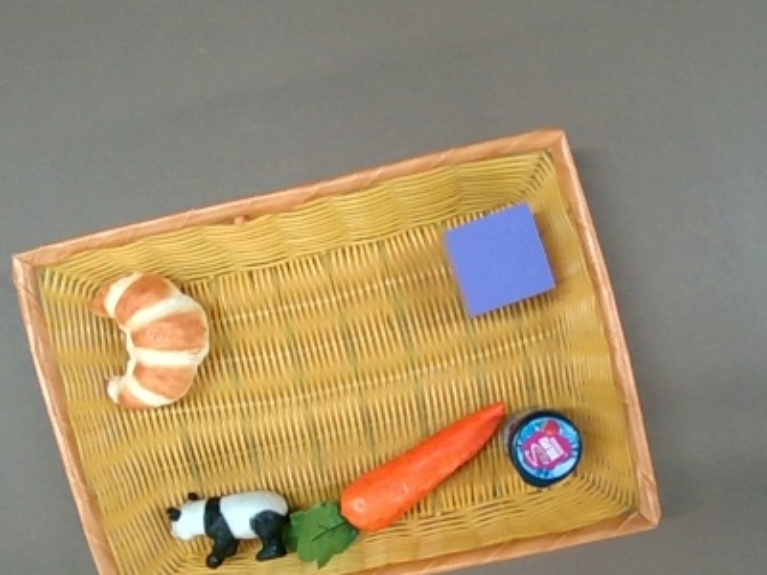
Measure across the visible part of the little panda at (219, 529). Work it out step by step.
Physical size ≈ 8.3 cm
Edge pixels: (173, 531), (283, 528)
Apparent size = √((283 - 173)² + (531 - 528)²) = 110 px
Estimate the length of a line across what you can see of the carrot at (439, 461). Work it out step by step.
Physical size ≈ 12.8 cm
Edge pixels: (346, 518), (497, 427)
Apparent size = √((497 - 346)² + (518 - 427)²) = 176 px
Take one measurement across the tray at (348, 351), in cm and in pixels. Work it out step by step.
Physical size ≈ 39.5 cm
Edge pixels: (61, 454), (617, 323)
Apparent size = √((617 - 61)² + (454 - 323)²) = 571 px
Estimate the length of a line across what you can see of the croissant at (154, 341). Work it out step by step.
Physical size ≈ 9.5 cm
Edge pixels: (142, 274), (166, 404)
Apparent size = √((166 - 142)² + (404 - 274)²) = 132 px
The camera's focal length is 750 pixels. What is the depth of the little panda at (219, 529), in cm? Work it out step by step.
Depth = focal length × physical size / apparent size = 750 × 8.3 / 110 = 56.6 cm
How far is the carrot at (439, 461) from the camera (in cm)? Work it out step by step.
Depth = focal length × physical size / apparent size = 750 × 12.8 / 176 = 54.5 cm
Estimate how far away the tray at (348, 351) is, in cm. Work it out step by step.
Depth = focal length × physical size / apparent size = 750 × 39.5 / 571 = 51.9 cm
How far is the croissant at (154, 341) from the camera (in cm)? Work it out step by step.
Depth = focal length × physical size / apparent size = 750 × 9.5 / 132 = 54.0 cm
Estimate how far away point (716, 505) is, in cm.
57.6
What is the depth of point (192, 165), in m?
0.567
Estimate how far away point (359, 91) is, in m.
0.563
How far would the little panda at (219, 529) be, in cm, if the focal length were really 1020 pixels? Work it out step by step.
Depth = focal length × physical size / apparent size = 1020 × 8.3 / 110 = 77.0 cm
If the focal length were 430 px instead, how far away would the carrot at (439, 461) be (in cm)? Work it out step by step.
Depth = focal length × physical size / apparent size = 430 × 12.8 / 176 = 31.3 cm
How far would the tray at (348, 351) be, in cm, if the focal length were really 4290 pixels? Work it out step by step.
Depth = focal length × physical size / apparent size = 4290 × 39.5 / 571 = 296.8 cm
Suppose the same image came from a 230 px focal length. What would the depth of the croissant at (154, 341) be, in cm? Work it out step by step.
Depth = focal length × physical size / apparent size = 230 × 9.5 / 132 = 16.6 cm
